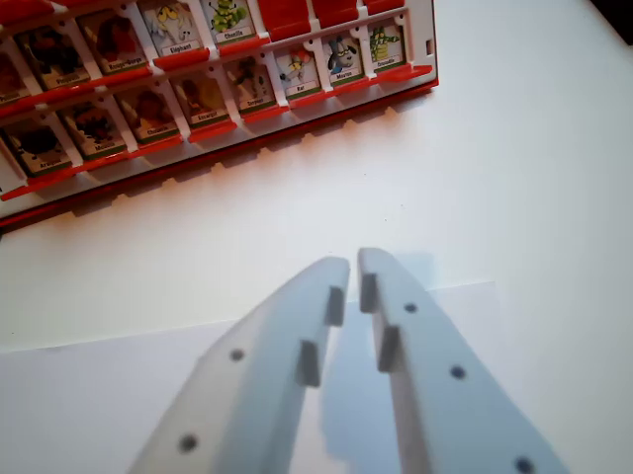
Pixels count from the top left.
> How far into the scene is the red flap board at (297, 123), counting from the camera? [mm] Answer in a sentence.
The red flap board at (297, 123) has a depth from the camera of 229mm.
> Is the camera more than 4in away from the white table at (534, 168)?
yes
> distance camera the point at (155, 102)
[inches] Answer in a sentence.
The point at (155, 102) has a depth from the camera of 8.0in.
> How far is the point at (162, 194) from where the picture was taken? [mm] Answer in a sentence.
The range from the camera to the point at (162, 194) is 223mm.
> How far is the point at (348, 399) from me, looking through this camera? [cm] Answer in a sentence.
Along the camera's viewing axis, the point at (348, 399) is 18.7cm out.
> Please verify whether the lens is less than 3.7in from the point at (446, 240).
no
